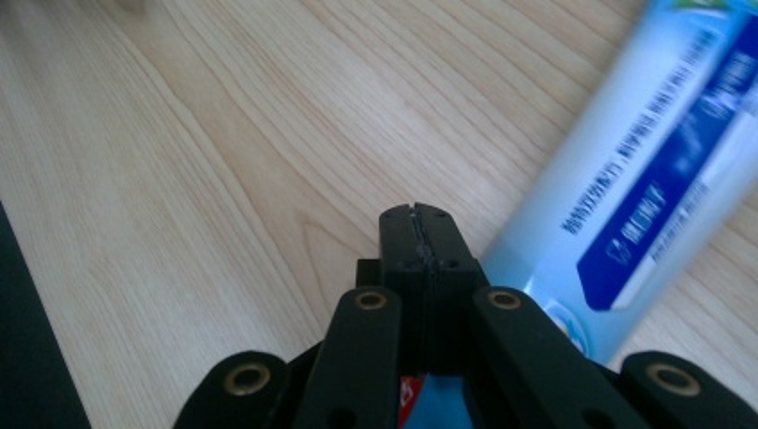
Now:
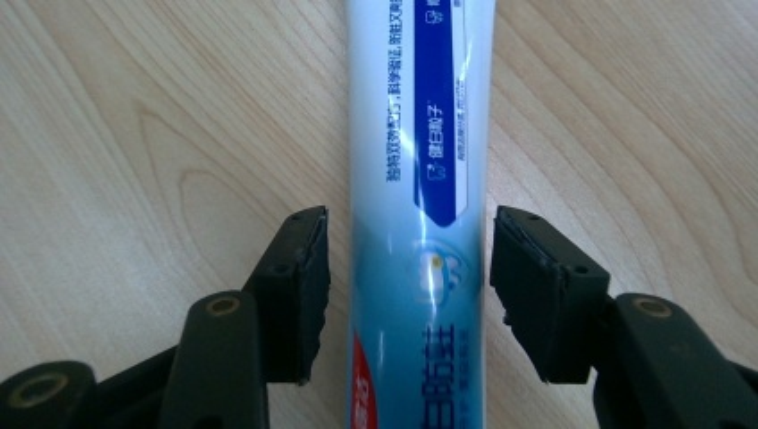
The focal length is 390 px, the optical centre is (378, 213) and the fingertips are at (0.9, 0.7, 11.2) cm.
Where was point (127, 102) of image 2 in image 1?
[290, 213]
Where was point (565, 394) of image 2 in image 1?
out of view
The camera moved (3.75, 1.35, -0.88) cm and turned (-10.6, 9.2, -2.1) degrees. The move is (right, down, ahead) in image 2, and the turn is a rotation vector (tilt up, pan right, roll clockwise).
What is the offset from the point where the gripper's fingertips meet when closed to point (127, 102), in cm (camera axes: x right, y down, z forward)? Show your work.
In image 1: (290, 213)
Lens distortion: small
Without the rotation = (290, 213) rotated by (10.6, -9.2, 2.1) degrees = (220, 133)
Parallax in x = 220 - 127 = 93 px
Pixels from centre = 220 - 378 = -158 px
Depth = (focal length * move right - pixels from centre * move ahead) / parallax = (390 * 3.75 - (-158) * (-0.88)) / 93 = (1462.5 - 139.04) / 93 = 1323.46 / 93 = 14.2 cm
Right of the camera = (x - centre x) * depth / focal length = (127 - 378) * 14.2 / 390 = -9.1 cm
Down from the camera = (y - centre y) * depth / focal length = (102 - 213) * 14.2 / 390 = -4.0 cm
From the fingertips = (right, down, depth) - fingertips = (-9.1, -4.0, 14.2) - (0.9, 0.7, 11.2) = (-10.0, -4.7, 3.0) cm
Would closing now pinch that exact spot? no
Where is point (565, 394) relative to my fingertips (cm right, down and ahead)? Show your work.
In image 1: out of view, so can't triangulate
Depth ≈ 12.5 cm
Right of the camera = (x - centre x) * depth / focal length = (565 - 378) * 12.5 / 390 = 6.0 cm
Down from the camera = (y - centre y) * depth / focal length = (394 - 213) * 12.5 / 390 = 5.8 cm
From the fingertips = (right, down, depth) - fingertips = (6.0, 5.8, 12.5) - (0.9, 0.7, 11.2) = (5.1, 5.1, 1.3) cm
Would closing now pinch that exact spot? no
